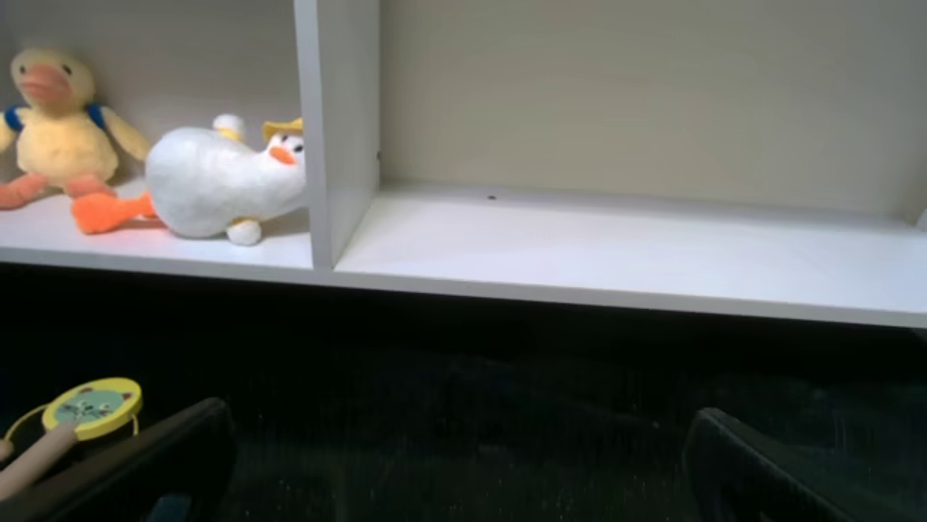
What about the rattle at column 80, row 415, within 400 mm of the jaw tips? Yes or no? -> Yes.
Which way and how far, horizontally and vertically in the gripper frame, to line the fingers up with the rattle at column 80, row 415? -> 231 mm left, then 139 mm down.
